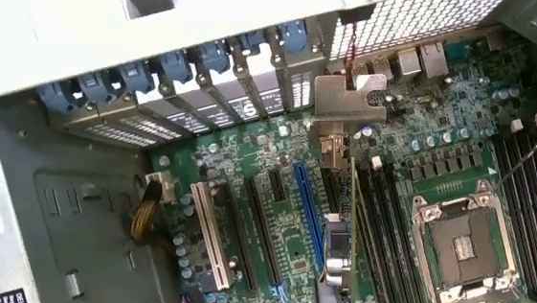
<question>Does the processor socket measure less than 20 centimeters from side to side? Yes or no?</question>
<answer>Yes.</answer>
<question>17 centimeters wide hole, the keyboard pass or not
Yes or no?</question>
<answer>I can't answer that: there isn't a keyboard in the photo.</answer>
